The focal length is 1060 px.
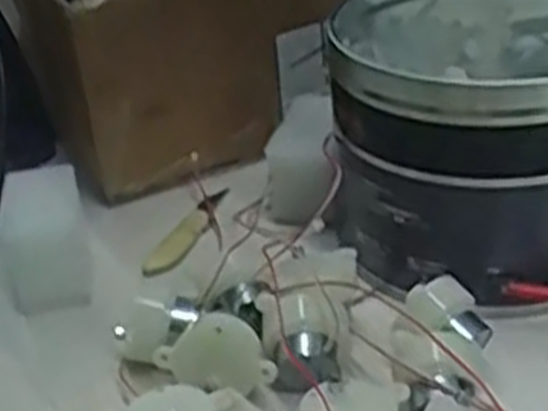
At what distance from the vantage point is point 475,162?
42.0 centimetres

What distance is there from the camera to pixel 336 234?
1.548 ft

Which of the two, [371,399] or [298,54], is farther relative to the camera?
[298,54]

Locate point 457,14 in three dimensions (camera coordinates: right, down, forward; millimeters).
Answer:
(85, -89, 495)

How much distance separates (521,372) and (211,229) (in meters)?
0.169

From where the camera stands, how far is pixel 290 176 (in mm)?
493

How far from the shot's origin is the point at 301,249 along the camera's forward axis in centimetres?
42.4

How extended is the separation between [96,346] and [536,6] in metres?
0.254

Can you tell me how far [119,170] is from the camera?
0.521m

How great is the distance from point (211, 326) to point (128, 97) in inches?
6.44

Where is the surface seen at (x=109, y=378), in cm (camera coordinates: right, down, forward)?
(-6.5, 6.8, 41.2)

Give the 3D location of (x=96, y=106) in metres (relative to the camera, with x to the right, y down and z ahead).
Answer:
(-0.085, -0.048, 0.506)

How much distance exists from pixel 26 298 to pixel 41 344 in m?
0.026

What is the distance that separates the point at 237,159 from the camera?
0.544 meters

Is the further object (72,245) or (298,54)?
(298,54)

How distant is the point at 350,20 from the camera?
0.457 meters

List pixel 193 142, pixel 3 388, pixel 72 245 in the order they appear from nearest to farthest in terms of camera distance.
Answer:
pixel 3 388, pixel 72 245, pixel 193 142

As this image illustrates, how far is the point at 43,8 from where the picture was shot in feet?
1.811

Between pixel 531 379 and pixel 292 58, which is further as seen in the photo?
pixel 292 58

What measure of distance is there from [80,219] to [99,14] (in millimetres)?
96

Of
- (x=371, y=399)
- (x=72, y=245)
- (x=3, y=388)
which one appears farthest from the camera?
(x=72, y=245)

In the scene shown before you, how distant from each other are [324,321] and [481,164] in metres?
0.091

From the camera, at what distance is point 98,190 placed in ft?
1.690
